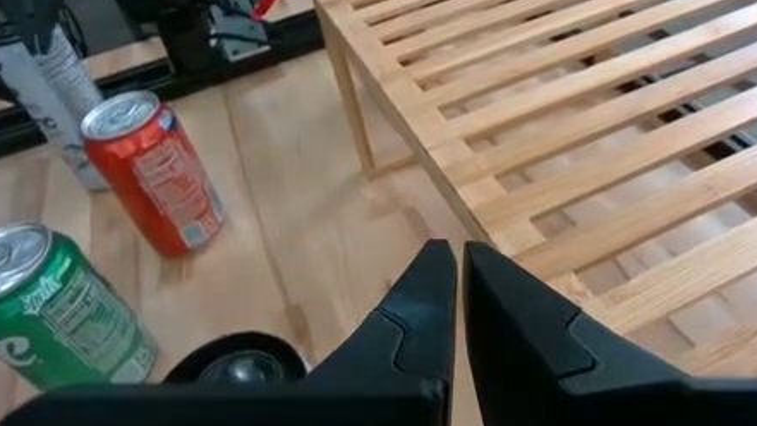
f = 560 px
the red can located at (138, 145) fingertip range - 340 millimetres
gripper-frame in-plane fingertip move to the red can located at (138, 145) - 202 millimetres left; 60 millimetres down
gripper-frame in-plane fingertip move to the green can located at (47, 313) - 206 millimetres left; 116 millimetres down
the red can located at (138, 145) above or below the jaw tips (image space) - above
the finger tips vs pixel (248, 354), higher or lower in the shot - higher
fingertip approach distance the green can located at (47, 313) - 151 millimetres
